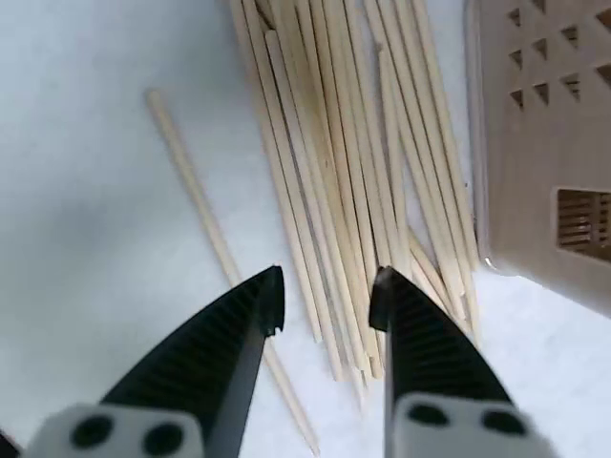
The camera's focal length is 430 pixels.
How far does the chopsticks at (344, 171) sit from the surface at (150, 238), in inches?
I get 3.9in.
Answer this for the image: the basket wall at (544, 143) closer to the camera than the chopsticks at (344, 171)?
yep
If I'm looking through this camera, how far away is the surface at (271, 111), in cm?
Depth: 20.4cm.
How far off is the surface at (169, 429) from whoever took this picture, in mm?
It's roughly 74mm from the lens.
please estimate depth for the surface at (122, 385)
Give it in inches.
Roughly 3.4in from the viewpoint.
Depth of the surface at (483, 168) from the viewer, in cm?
21.2cm or so.
